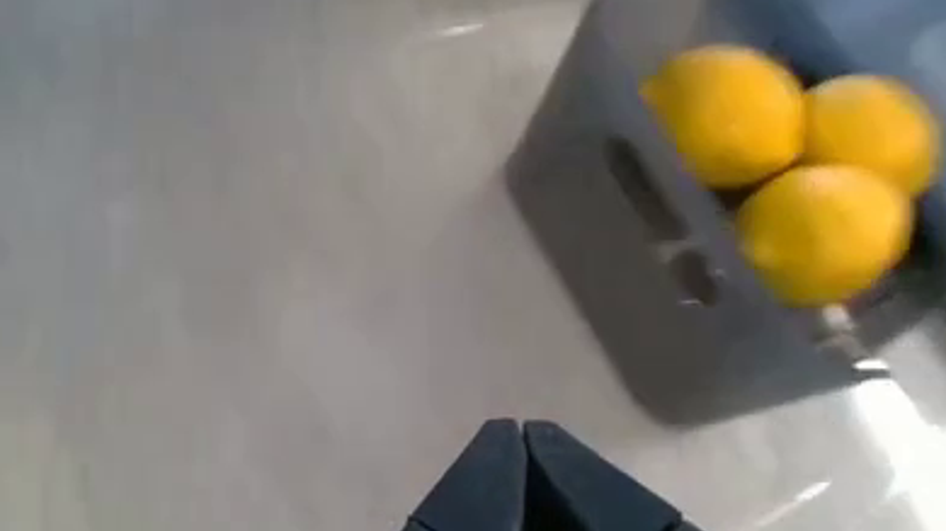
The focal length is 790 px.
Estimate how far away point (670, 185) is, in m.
0.218
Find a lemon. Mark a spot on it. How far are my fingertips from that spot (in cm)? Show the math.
Where the fingertips would meet: pixel (535, 452), depth: about 10.9 cm
Lemon: pixel (726, 98), depth: about 27.7 cm
Forward = object depth - fingertip depth = 27.7 - 10.9 = 16.8 cm
Right of the fingertips: about 8.4 cm
Down from the fingertips: about -9.7 cm
Total distance = sqrt(forward^2 + right^2 + down^2) = sqrt(16.8^2 + 8.4^2 + (-9.7)^2) = 21.1 cm
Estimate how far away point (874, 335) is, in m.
0.246
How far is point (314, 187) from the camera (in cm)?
25.9
